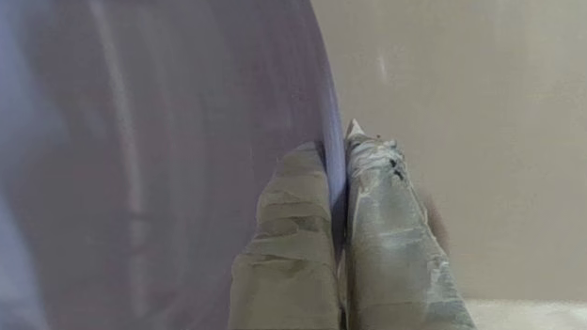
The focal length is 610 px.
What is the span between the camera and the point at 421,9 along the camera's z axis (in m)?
0.222

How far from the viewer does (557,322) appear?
1.057 m

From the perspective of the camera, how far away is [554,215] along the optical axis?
0.225 m

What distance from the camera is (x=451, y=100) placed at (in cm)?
22.6

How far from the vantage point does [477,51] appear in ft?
0.721

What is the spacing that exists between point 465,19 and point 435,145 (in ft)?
0.152

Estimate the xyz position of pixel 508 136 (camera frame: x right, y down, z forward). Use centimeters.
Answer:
(7.8, -1.0, 22.3)

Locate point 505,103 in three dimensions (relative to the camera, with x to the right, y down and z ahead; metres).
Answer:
(0.077, -0.022, 0.221)

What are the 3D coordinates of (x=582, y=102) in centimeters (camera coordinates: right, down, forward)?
(10.2, -2.2, 21.5)

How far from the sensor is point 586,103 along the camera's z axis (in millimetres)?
215

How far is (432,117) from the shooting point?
8.98 inches

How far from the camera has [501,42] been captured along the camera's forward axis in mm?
217

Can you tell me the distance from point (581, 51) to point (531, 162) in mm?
42

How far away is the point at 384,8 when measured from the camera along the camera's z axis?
0.224 m
